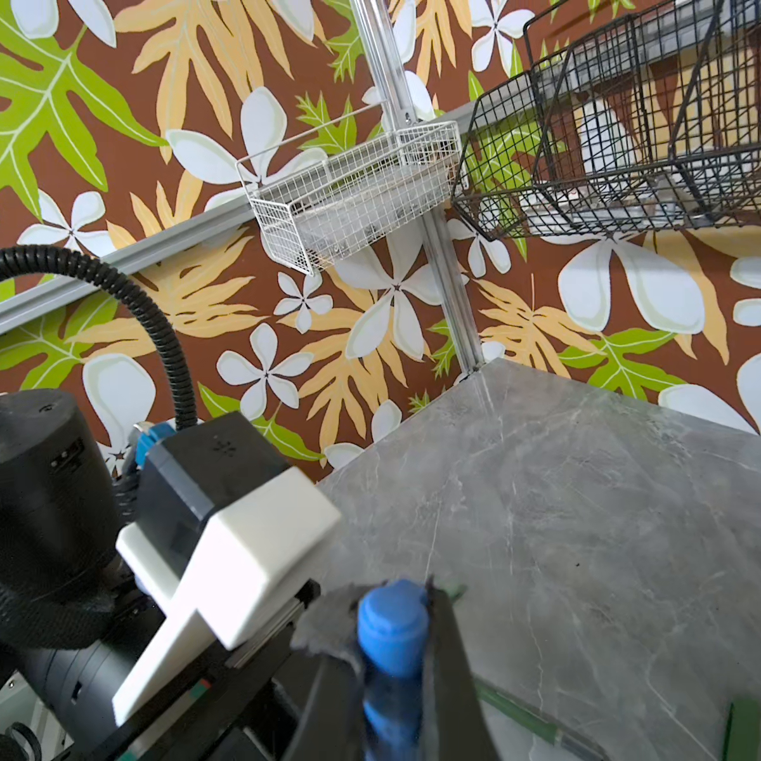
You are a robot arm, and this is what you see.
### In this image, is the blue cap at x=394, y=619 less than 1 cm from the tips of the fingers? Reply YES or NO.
NO

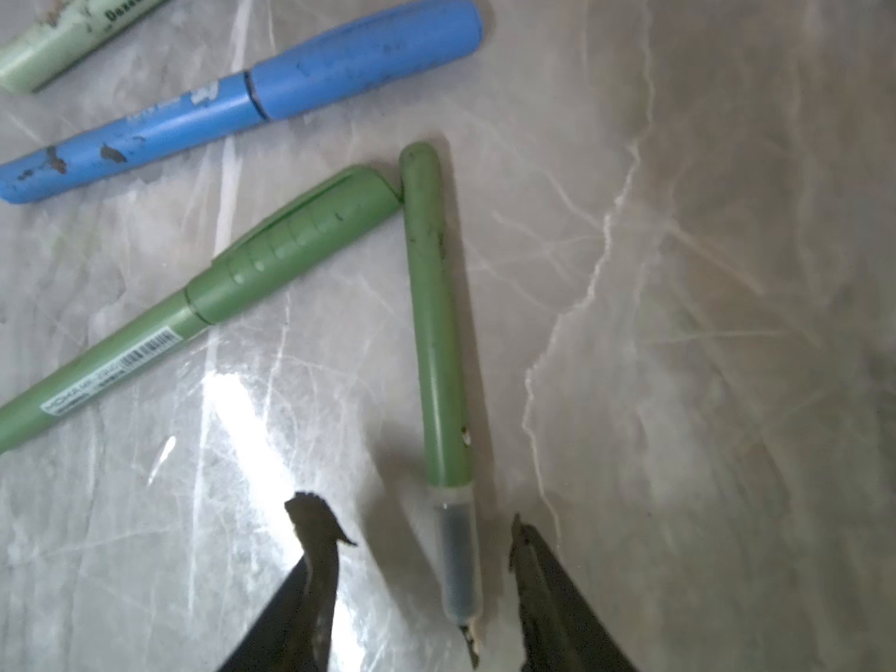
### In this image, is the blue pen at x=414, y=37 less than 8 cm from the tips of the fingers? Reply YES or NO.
NO

